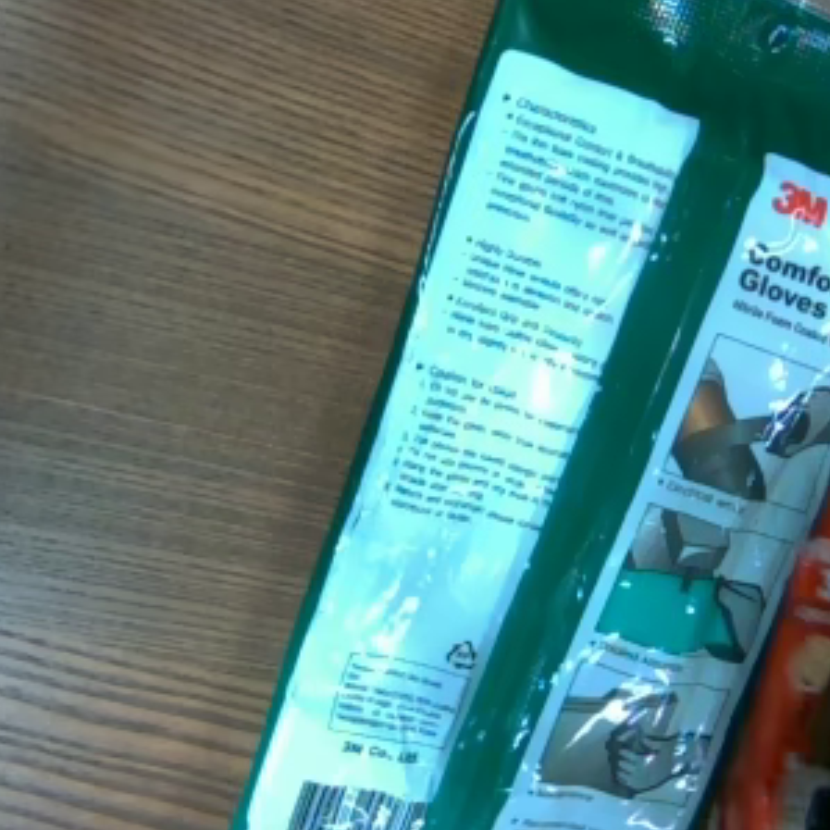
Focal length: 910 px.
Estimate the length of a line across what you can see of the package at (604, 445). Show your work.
Physical span ~ 12.5 cm
Endpoints: (389, 363), (810, 523)
Span in pixels = sqrt((810 - 389)**2 + (523 - 363)**2) = 450 px
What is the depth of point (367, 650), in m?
0.238
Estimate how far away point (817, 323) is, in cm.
23.5
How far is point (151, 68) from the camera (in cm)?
21.9
